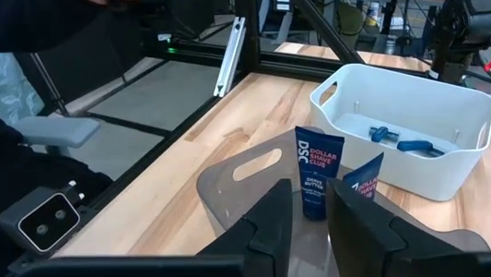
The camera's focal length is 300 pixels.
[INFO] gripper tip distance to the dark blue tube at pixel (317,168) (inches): 6.6
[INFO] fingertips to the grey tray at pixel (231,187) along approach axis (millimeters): 154
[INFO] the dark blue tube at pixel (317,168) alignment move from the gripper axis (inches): 0.7 right, 2.5 down
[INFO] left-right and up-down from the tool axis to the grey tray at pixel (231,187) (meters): 0.062 left, 0.082 down
